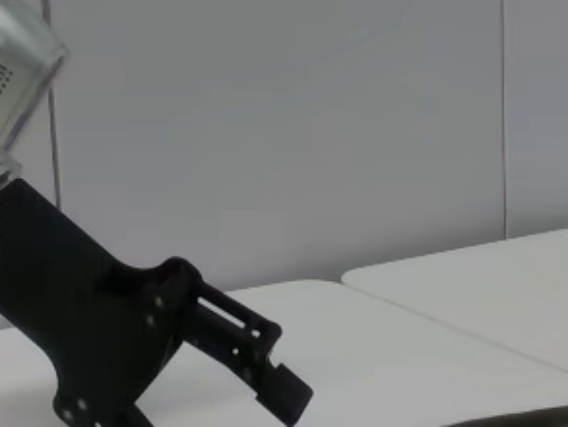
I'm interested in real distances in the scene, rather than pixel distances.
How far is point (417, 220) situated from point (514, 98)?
0.452 ft

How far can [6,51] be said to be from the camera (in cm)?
55.0

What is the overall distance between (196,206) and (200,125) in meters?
0.06

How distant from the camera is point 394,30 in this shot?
94.8 centimetres

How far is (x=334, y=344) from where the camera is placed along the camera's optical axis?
0.77m

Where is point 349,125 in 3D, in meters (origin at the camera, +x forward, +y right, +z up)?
(0.944, 0.053, 0.071)

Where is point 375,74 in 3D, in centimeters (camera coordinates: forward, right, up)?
(94.7, 7.4, 11.2)

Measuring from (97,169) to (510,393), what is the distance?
1.112 ft

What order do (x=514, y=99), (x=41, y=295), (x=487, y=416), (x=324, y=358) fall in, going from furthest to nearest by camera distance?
(x=514, y=99), (x=324, y=358), (x=487, y=416), (x=41, y=295)

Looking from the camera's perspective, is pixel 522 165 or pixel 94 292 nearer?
pixel 94 292

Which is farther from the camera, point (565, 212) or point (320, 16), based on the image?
point (565, 212)

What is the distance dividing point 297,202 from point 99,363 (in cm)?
43.6

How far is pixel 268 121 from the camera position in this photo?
2.977ft

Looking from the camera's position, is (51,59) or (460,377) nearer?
(51,59)

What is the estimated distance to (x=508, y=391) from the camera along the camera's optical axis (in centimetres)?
66.9

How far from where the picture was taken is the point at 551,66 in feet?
3.39

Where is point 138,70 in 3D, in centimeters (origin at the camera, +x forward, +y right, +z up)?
(84.6, -10.6, 10.4)

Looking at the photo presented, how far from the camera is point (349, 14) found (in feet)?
3.04

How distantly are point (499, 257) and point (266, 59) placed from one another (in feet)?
0.82

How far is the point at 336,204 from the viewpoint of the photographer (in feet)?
3.12

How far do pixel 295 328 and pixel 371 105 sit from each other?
0.769 feet

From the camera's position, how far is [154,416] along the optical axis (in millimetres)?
652

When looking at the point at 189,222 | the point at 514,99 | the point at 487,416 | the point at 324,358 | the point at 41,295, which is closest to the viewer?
the point at 41,295
